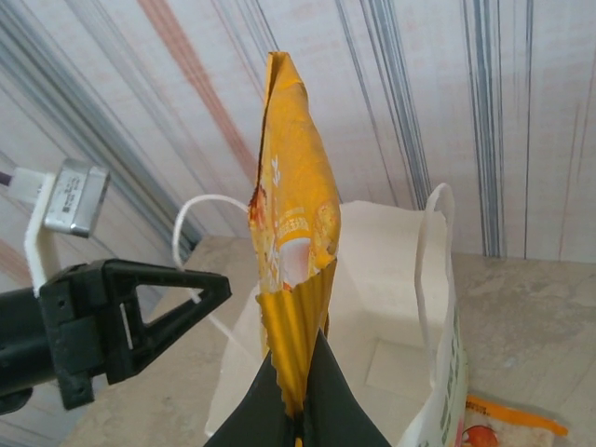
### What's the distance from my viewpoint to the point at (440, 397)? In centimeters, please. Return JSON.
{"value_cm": 21.4}

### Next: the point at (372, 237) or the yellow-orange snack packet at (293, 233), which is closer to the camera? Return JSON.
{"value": "yellow-orange snack packet at (293, 233)"}

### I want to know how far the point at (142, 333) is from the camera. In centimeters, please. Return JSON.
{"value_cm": 20.9}

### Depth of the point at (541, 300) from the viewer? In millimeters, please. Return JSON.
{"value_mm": 463}

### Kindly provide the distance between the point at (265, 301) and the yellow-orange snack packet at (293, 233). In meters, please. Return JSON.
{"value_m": 0.022}

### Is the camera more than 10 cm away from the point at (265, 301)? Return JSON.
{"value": false}

